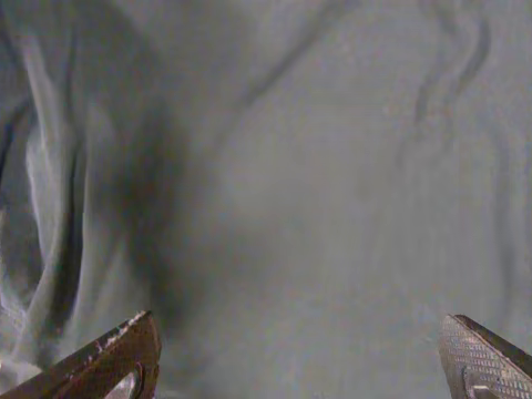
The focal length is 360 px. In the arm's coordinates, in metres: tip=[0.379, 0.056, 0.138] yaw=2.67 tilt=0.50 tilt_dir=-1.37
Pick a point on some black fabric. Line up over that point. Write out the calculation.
Black fabric: pixel (293, 172)
Spot straight below the gripper: (383, 243)
Error right in the image ≈ -0.063 m
Error up in the image ≈ 0.046 m
Image right, in the arm's axes = (cos(yaw), sin(yaw)) = (cos(2.67), sin(2.67)) = (-0.891, 0.454)
Image up, in the arm's axes = (-sin(yaw), cos(yaw)) = (-0.454, -0.891)
Move = error right · image right + error up · image up = -0.063 · (-0.891, 0.454) + 0.046 · (-0.454, -0.891) = (0.035, -0.070) m
New position = tip + move = (0.379, 0.056) + (0.035, -0.070) = (0.414, -0.014) m
Length of the move = √(0.035² + (-0.070)²) = 0.078 m
Lined up before moving (within 0.02 m)? 0.078 ≥ 0.02, so no
